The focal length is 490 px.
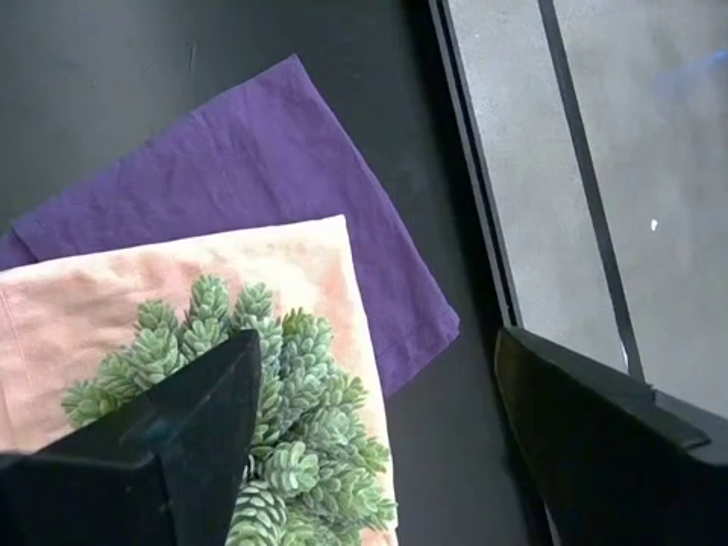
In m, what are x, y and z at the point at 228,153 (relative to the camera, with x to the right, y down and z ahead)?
(-0.088, -0.077, 0.313)

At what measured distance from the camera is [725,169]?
7.901ft

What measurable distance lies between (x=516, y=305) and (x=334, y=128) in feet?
0.670

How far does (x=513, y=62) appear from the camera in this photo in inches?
72.41

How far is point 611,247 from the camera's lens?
1.995 metres

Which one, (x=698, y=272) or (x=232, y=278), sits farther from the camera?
(x=698, y=272)

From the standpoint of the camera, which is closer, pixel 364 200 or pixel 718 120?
pixel 364 200

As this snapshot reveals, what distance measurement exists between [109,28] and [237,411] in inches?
11.78

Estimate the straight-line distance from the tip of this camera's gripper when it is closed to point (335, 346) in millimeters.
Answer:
218

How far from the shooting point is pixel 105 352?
0.269m

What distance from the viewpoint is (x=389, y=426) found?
358 millimetres

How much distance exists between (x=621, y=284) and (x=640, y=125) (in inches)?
27.24

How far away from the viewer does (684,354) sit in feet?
6.917

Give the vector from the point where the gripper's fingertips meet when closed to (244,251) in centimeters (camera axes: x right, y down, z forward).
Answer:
(-7.8, -3.3, 20.0)

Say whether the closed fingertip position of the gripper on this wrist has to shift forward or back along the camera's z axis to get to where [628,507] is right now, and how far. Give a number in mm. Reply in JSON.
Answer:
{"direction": "back", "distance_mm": 40}

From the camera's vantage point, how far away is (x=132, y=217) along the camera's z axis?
284 millimetres

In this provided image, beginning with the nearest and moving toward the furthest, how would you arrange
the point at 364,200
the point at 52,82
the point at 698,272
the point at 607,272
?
1. the point at 52,82
2. the point at 364,200
3. the point at 607,272
4. the point at 698,272

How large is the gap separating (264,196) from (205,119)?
6.1cm

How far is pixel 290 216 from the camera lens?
330 mm

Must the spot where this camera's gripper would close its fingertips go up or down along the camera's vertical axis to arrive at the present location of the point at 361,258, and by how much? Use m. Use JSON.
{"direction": "up", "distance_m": 0.029}

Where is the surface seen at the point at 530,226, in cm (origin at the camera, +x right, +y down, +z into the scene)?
(58.9, -16.6, 181.6)

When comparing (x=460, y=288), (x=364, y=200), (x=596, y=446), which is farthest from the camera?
(x=460, y=288)

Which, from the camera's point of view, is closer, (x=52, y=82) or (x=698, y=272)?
(x=52, y=82)

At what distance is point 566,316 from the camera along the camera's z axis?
186.8 centimetres

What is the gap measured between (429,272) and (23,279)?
256 mm

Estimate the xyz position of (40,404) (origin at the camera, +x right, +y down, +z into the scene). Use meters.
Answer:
(-0.175, 0.071, 0.253)

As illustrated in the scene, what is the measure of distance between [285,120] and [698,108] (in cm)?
263.8
